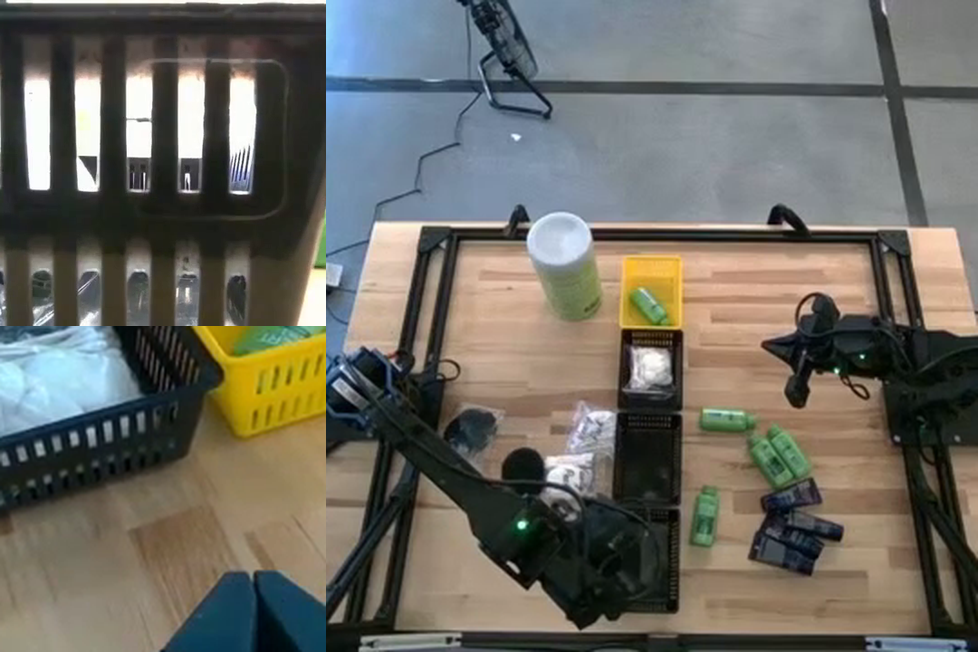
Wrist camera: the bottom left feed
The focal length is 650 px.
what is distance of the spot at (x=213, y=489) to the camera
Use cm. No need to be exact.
Approximately 29cm
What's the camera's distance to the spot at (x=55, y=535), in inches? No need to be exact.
Approximately 11in
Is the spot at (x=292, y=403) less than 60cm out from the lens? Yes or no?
Yes
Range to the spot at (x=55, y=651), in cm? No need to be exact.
Approximately 24cm
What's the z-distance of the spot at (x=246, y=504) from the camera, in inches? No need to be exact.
Approximately 11in
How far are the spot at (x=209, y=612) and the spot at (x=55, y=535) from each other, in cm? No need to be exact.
Approximately 20cm
